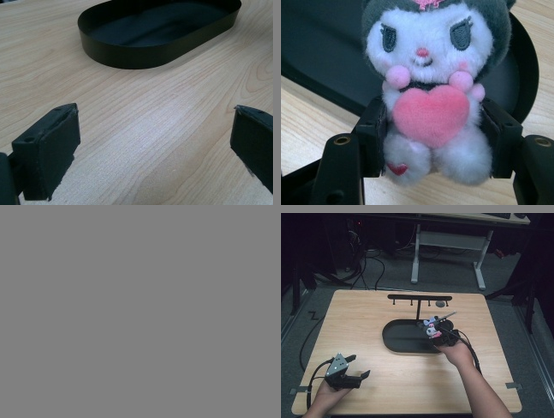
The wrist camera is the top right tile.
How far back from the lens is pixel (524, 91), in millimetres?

178

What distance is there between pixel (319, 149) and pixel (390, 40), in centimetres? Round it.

15

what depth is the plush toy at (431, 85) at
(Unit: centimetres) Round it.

8

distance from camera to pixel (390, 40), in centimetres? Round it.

7

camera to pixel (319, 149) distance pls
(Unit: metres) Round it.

0.18

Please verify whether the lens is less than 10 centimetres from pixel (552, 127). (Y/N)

N.

